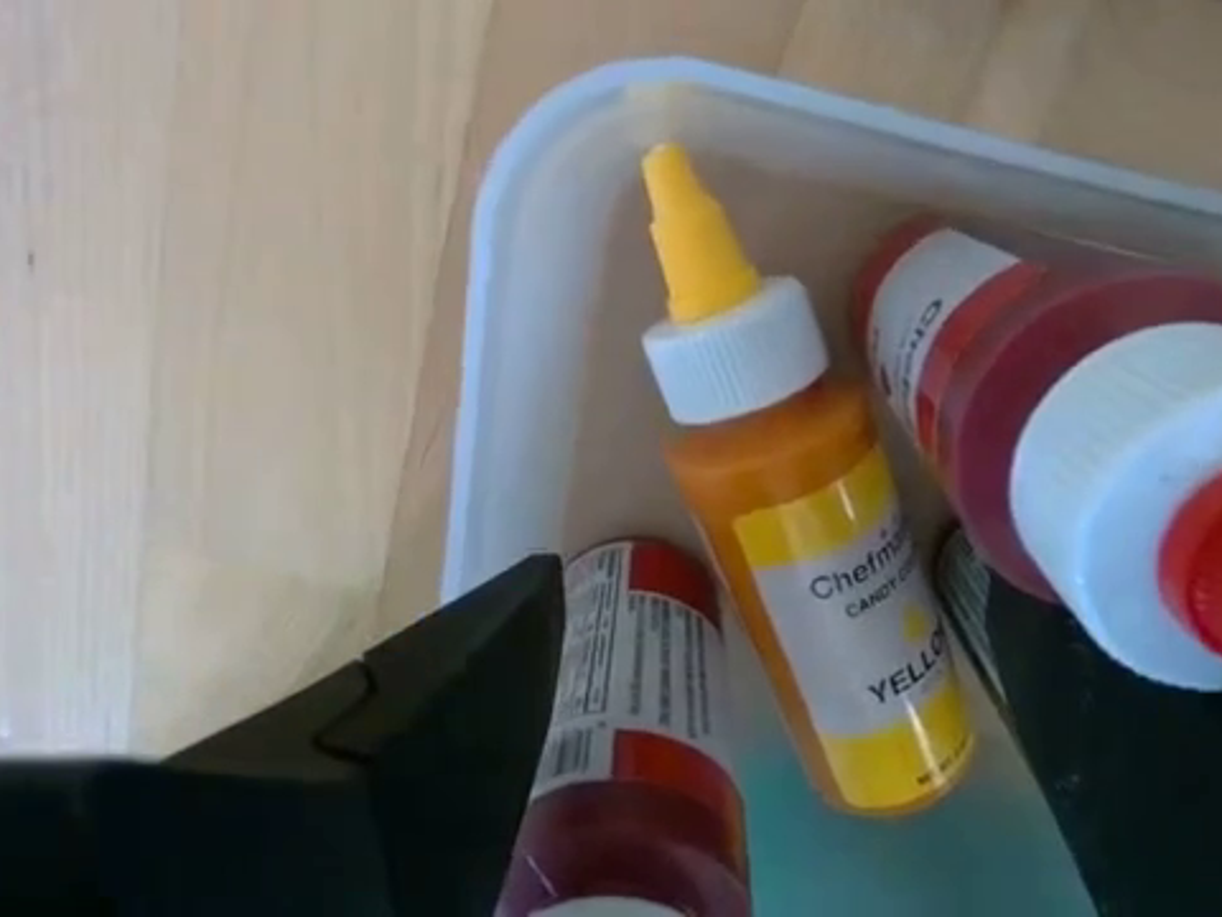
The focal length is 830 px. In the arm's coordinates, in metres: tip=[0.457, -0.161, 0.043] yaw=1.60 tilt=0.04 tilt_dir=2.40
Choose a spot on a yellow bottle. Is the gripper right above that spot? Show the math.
Yellow bottle: pixel (821, 548)
Where the gripper would land: (774, 541)
Error right in the image: about 0.007 m
Error up in the image: about -0.001 m
Image right, in the arm's axes = (cos(yaw), sin(yaw)) = (cos(1.60), sin(1.60)) = (-0.029, 1.000)
Image up, in the arm's axes = (-sin(yaw), cos(yaw)) = (-1.000, -0.029)
Move = error right * image right + error up * image up = 0.007 * (-0.029, 1.000) + (-0.001) * (-1.000, -0.029) = (0.001, 0.007) m
Goal = tip + move = (0.457, -0.161) + (0.001, 0.007) = (0.458, -0.154) m
Length of the move = sqrt(0.001^2 + 0.007^2) = 0.007 m
Lined up (within 0.02 m)? 0.007 < 0.02, so yes
